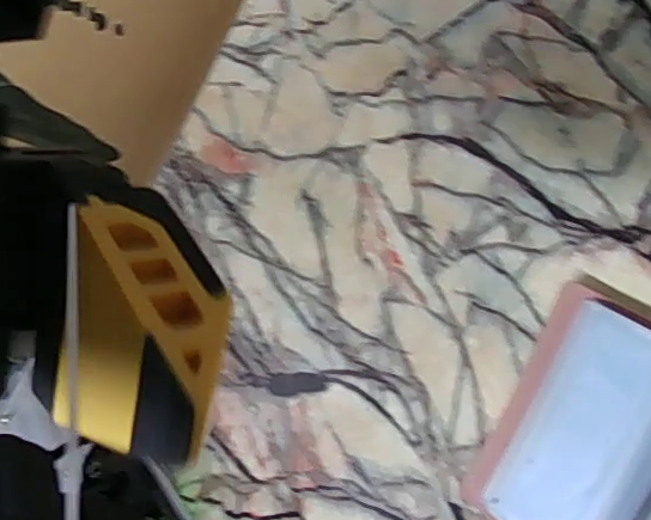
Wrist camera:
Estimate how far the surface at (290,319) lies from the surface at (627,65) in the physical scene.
9.7 in.
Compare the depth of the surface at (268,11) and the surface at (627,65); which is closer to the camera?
The surface at (627,65).
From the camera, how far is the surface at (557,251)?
14.1 in.
